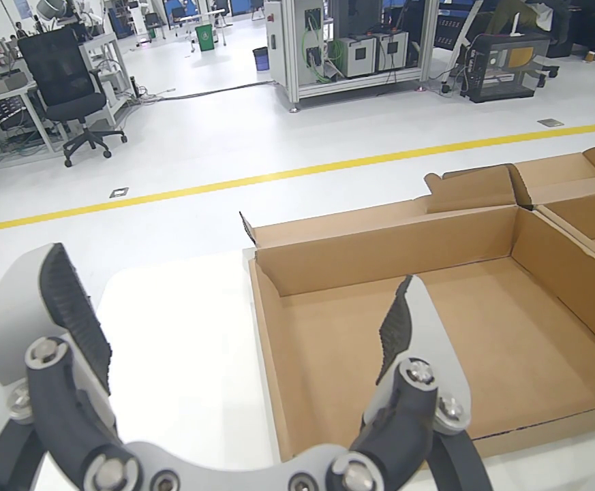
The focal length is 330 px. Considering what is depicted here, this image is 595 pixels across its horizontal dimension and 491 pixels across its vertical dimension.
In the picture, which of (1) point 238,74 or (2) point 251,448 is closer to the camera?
(2) point 251,448

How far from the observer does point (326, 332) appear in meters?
0.359

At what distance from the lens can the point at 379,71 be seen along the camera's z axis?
297.4 centimetres

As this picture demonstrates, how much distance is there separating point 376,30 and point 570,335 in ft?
10.942

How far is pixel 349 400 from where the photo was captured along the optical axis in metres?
0.302

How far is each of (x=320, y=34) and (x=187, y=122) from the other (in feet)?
4.496

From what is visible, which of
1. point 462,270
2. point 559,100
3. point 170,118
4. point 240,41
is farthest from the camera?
point 240,41

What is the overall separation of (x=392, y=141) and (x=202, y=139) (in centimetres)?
146.0

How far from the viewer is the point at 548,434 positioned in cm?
25.7

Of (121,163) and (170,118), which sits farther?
(170,118)

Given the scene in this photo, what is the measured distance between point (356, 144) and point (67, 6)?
3.101 meters

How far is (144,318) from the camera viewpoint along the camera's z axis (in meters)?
0.386

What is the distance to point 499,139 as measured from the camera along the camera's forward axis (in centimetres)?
226.7

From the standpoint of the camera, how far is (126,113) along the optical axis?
11.117 ft

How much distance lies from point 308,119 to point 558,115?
1718 mm

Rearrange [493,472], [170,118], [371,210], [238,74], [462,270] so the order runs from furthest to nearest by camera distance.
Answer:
1. [238,74]
2. [170,118]
3. [371,210]
4. [462,270]
5. [493,472]

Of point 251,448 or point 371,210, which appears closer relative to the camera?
point 251,448

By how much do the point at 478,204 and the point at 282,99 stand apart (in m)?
3.111

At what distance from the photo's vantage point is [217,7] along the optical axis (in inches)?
228.42

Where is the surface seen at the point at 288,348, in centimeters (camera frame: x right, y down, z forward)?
(-0.8, 10.0, 31.8)

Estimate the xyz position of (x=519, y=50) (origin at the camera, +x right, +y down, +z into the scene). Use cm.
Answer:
(160.4, -141.1, 261.0)

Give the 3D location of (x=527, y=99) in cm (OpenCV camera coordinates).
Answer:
(172.5, -110.2, 273.9)

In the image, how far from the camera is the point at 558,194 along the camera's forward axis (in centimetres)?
44.2
